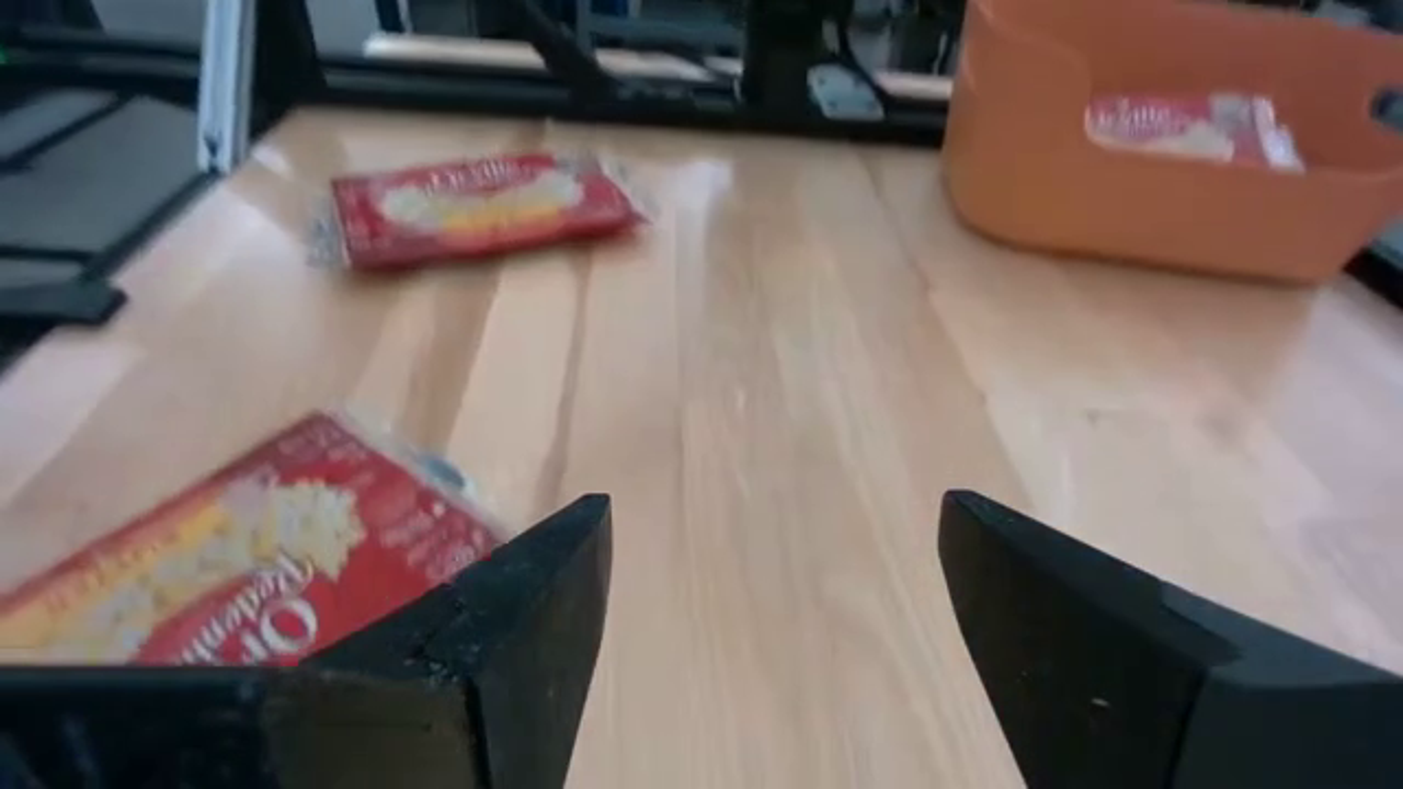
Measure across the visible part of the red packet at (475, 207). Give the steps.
True span ≈ 15.8 cm
Endpoints: (335, 227), (624, 187)
Apparent span = √((624 - 335)² + (227 - 187)²) = 292 px
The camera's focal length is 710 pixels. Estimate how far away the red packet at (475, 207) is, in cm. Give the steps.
Distance from the camera = focal length · true span / apparent span = 710 · 15.8 / 292 = 38.4 cm
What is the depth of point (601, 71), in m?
0.51
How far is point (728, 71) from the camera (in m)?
0.58
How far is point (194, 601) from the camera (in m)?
0.20
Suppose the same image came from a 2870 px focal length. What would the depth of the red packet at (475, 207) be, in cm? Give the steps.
Distance from the camera = focal length · true span / apparent span = 2870 · 15.8 / 292 = 155.3 cm
